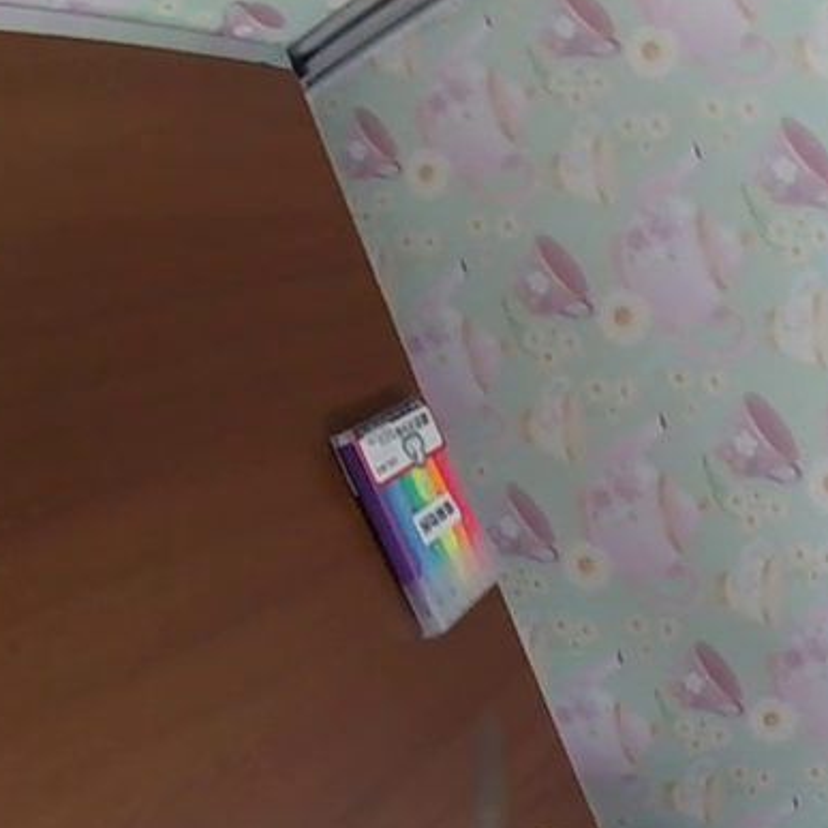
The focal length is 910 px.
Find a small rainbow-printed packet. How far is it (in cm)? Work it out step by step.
Location: (396, 465)
Endpoints: (375, 418), (465, 610)
Size in pixels = √((465 - 375)² + (610 - 418)²) = 212 px
Actual size ≈ 13.6 cm
Depth = focal length × actual size / size in pixels = 910 × 13.6 / 212 = 58.4 cm
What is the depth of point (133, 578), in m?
0.39
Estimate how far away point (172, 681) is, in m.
0.39
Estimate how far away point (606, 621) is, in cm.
68.3
